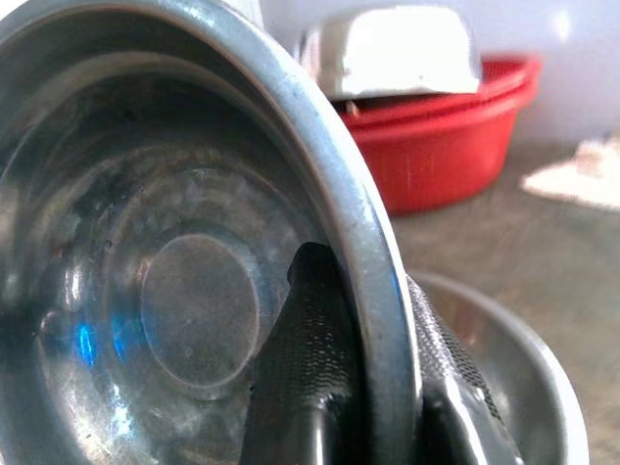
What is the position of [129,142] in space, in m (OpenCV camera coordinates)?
(-0.057, -0.029, 0.125)

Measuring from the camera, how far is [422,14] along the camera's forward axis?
1.147ft

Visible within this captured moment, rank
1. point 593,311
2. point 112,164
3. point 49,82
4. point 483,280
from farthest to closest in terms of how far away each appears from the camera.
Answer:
point 483,280 → point 593,311 → point 112,164 → point 49,82

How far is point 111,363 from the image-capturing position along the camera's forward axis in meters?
0.138

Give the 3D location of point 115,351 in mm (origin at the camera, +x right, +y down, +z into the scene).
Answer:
(-68, 42, 139)

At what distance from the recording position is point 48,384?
0.135 m

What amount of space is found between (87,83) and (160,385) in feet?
0.315

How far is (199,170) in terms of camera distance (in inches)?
4.88

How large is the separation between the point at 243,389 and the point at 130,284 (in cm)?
5.4

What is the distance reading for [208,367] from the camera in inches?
4.99

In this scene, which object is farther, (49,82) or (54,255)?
(54,255)

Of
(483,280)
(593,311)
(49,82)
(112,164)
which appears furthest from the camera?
(483,280)

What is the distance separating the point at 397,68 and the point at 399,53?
16 mm

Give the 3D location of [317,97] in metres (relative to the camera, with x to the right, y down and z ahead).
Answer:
(0.001, -0.021, 0.062)

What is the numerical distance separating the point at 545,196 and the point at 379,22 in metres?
0.221

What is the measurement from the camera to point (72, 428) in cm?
13.3

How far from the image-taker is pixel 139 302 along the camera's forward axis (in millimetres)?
137

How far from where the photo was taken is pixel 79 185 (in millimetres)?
131

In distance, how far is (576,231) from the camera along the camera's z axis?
304 millimetres

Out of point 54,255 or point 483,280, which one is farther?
point 483,280

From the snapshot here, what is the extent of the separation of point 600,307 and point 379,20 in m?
0.287

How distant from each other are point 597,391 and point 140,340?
19.4 centimetres

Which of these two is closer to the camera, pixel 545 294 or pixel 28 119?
pixel 28 119
